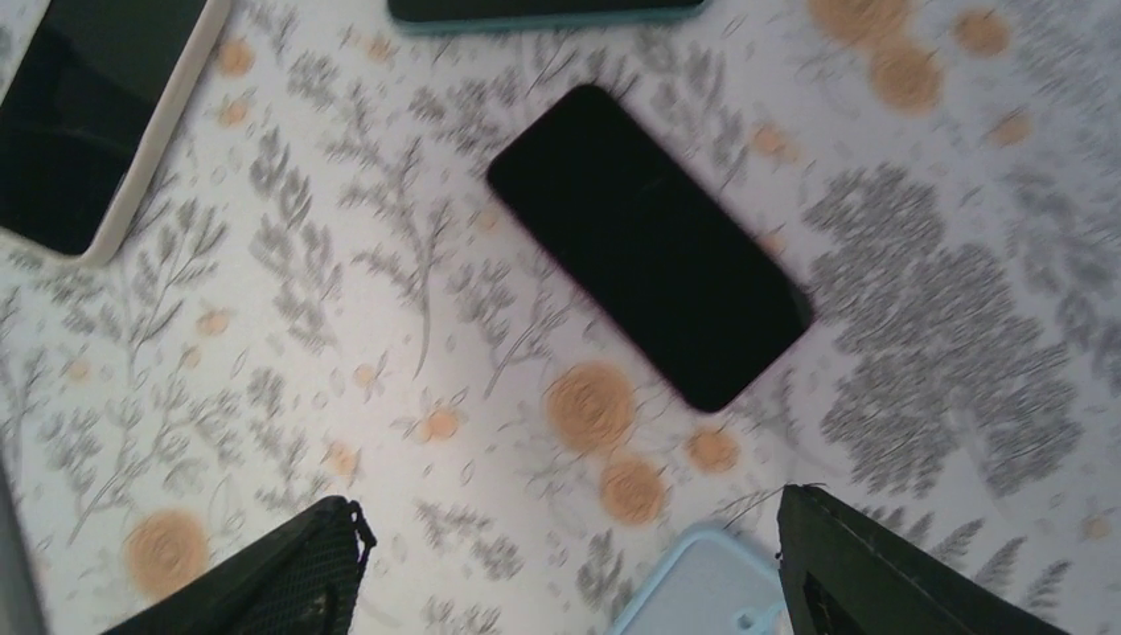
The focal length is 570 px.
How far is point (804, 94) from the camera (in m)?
0.253
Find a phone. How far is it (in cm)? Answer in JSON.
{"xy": [702, 300], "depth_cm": 24.1}
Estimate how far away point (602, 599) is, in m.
0.244
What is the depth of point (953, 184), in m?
0.248
